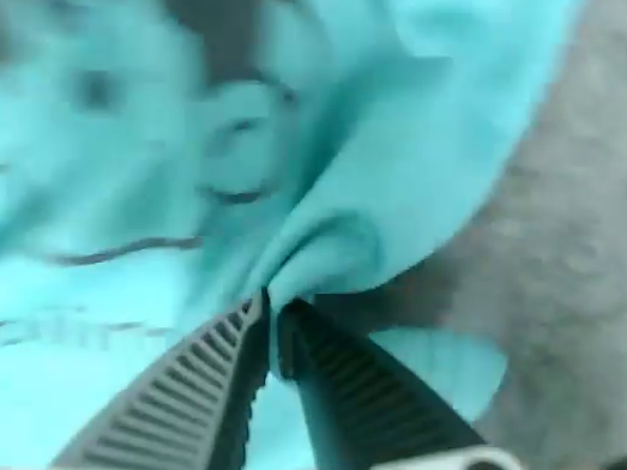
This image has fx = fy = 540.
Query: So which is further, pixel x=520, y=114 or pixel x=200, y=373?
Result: Pixel x=520, y=114 is the more distant one.
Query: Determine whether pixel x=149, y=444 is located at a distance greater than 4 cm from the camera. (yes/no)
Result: yes
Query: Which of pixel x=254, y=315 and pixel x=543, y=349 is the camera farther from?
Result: I think pixel x=543, y=349.
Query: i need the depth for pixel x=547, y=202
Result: 14.3 cm or so.
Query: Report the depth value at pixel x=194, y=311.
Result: 14.9 cm.
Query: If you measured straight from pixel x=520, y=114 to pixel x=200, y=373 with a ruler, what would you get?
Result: Roughly 9.4 cm.
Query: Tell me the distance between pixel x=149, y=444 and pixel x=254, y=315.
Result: ~4.0 cm
